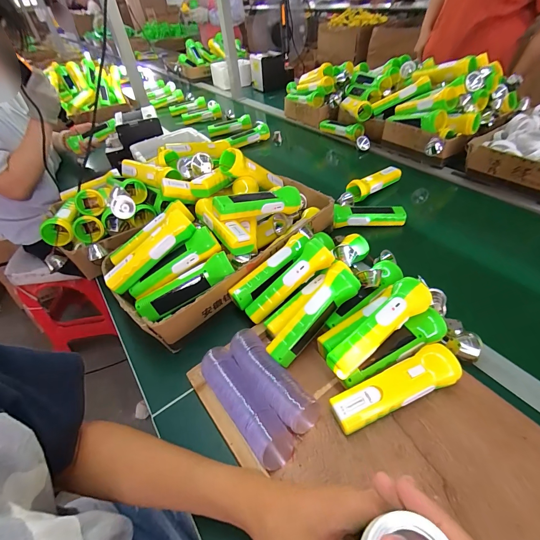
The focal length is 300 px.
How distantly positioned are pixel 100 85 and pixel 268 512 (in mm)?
1542

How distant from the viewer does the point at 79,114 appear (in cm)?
118.3

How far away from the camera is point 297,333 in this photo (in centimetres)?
41.5

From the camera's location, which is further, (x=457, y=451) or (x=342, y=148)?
(x=342, y=148)

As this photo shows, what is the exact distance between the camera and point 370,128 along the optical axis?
3.057ft

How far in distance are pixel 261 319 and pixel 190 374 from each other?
13.2 centimetres

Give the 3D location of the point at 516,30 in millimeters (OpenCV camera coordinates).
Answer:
(919, -896, 1115)

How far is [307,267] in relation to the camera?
0.463m

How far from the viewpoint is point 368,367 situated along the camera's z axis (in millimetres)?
392

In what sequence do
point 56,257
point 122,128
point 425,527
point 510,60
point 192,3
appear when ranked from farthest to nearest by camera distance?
point 192,3
point 510,60
point 122,128
point 56,257
point 425,527

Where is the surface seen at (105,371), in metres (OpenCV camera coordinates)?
(-0.629, 0.390, 1.144)

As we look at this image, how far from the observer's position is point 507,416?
1.192 ft

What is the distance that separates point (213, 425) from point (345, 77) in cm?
113.4

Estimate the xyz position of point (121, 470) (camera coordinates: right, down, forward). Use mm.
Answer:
(-153, 207, 309)

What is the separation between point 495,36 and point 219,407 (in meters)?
1.607

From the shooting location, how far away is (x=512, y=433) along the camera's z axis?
0.351 m

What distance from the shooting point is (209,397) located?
40.0cm

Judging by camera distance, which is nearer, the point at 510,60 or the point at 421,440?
the point at 421,440

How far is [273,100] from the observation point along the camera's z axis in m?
1.433

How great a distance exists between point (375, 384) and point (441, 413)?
9.0 cm

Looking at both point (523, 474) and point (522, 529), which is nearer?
point (522, 529)

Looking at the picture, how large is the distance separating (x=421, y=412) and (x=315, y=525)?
0.217 m

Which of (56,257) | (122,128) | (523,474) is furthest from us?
(122,128)
